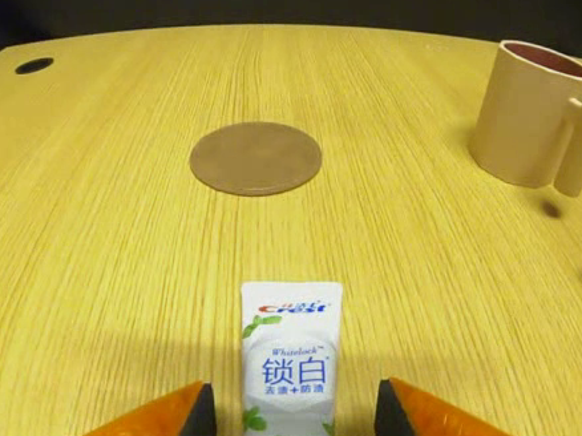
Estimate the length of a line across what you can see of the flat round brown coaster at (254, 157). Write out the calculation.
Actual size ≈ 9.7 cm
Edge pixels: (189, 159), (322, 159)
Size in the image = 322 - 189 = 133 px
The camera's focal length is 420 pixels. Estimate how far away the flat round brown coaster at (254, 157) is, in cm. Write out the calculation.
Depth = focal length × actual size / size in the image = 420 × 9.7 / 133 = 30.6 cm
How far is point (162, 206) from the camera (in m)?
0.26
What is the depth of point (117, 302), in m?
0.20
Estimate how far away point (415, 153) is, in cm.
32.0
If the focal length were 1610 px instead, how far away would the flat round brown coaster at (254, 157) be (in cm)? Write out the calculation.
Depth = focal length × actual size / size in the image = 1610 × 9.7 / 133 = 117.4 cm
